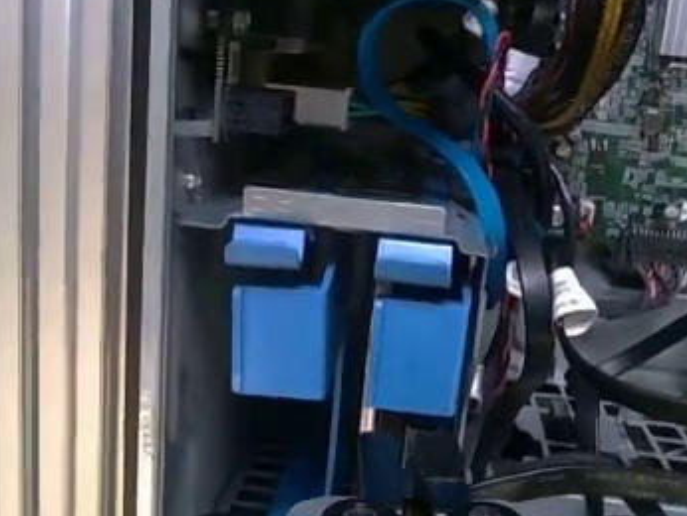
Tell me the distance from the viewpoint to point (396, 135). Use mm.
235 millimetres, roughly.
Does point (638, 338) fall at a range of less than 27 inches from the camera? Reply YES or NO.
YES
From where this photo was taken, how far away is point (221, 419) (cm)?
Roughly 24.3 centimetres.
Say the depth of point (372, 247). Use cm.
19.1 centimetres or so.
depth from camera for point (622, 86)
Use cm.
Point (622, 86) sits about 28.3 centimetres away.
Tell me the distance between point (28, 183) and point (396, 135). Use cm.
Approximately 18.5 centimetres.
